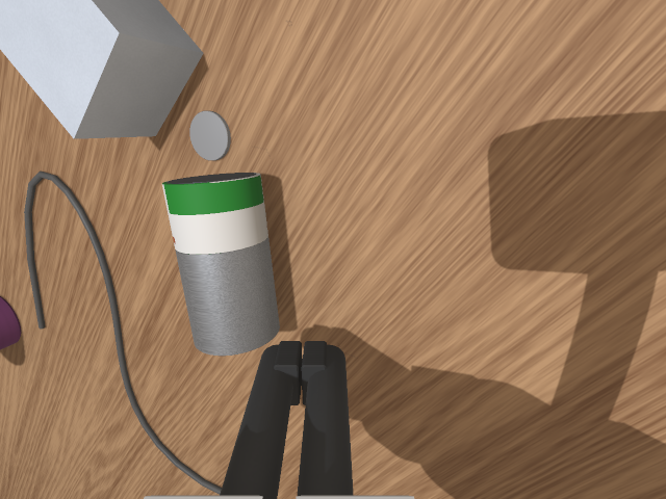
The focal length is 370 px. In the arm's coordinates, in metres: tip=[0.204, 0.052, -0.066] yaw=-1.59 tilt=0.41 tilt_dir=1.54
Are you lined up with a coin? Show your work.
Coin: at (210, 135)
Spot straight below the gripper: (325, 333)
Error right in the image ~ -0.047 m
Error up in the image ~ 0.076 m
Image right, in the arm's axes = (cos(yaw), sin(yaw)) = (cos(-1.59), sin(-1.59)) = (-0.019, -1.000)
Image up, in the arm's axes = (-sin(yaw), cos(yaw)) = (1.000, -0.019)
Move = error right * image right + error up * image up = -0.047 * (-0.019, -1.000) + 0.076 * (1.000, -0.019) = (0.077, 0.046) m
Goal = tip + move = (0.204, 0.052) + (0.077, 0.046) = (0.281, 0.098) m
Distance to move = sqrt(0.077**2 + 0.046**2) = 0.090 m
Lined up (within 0.02 m)? 0.090 >= 0.02, so no
